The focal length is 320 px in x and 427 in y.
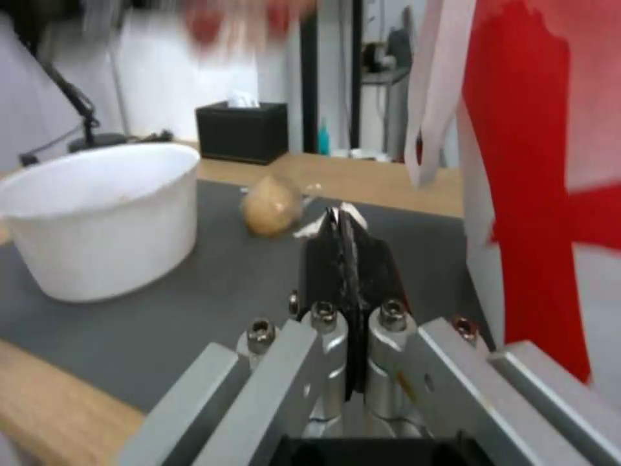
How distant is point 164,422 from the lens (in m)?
0.06

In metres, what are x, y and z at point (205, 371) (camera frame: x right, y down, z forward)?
(-0.024, 0.024, 0.071)

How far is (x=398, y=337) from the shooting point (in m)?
0.09

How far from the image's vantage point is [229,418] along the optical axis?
6.0 centimetres

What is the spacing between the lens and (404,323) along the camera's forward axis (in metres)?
0.09

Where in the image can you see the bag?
(536, 161)

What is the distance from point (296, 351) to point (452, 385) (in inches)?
1.36

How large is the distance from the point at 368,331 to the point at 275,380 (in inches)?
1.31

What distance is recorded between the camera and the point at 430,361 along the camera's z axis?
0.07 metres

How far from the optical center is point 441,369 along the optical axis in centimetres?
7.0

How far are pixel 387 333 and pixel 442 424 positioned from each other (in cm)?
2.1

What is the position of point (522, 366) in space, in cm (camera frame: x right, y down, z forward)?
(4.7, 2.3, 7.0)

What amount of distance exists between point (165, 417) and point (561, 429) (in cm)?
7.9

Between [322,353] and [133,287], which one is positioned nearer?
[322,353]

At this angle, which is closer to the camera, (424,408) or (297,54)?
(424,408)

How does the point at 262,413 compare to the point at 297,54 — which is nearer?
the point at 262,413

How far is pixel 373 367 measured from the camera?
9.0 centimetres

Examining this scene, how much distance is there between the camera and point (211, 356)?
0.07 meters
